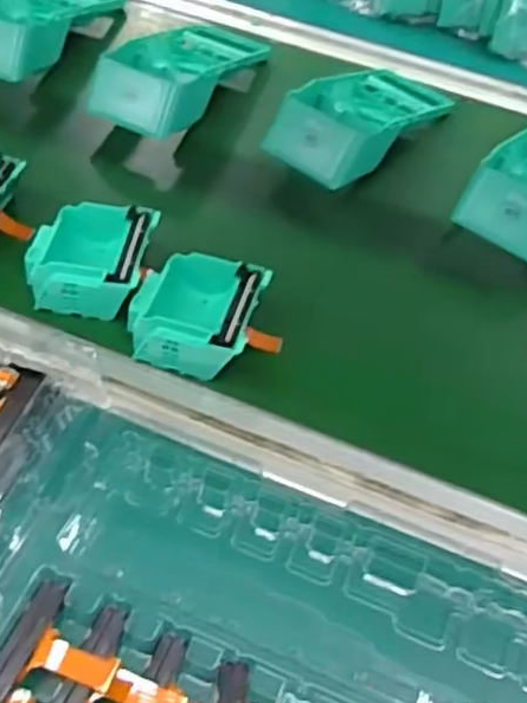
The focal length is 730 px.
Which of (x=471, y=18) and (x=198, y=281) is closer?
(x=198, y=281)

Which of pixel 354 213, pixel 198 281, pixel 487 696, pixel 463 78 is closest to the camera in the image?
pixel 487 696

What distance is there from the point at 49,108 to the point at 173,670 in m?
0.50

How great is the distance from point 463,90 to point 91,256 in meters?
0.42

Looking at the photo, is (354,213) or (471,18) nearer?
(354,213)

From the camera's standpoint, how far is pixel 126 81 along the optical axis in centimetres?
60.5

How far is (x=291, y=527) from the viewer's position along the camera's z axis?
412 millimetres

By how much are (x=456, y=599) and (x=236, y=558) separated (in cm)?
12.0

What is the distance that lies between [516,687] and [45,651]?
9.43 inches

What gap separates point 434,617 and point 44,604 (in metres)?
0.20

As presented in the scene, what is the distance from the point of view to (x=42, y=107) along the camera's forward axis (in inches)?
25.84

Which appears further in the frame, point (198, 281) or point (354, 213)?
point (354, 213)

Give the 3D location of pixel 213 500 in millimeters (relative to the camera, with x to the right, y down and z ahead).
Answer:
(-28, 84, 417)

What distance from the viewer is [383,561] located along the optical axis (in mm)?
393

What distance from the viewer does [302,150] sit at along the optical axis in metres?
0.57

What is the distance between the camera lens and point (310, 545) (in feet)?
1.33

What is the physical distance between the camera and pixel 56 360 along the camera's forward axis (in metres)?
0.43

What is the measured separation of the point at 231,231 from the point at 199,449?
220mm

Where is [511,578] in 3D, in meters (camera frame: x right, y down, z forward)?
(0.130, 0.119, 0.383)

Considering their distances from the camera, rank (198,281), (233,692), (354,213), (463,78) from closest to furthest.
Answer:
(233,692) → (198,281) → (354,213) → (463,78)

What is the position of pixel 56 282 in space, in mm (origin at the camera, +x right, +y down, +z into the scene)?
(-136, -45, 485)

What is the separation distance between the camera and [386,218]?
0.61 meters

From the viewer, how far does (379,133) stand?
22.74 inches
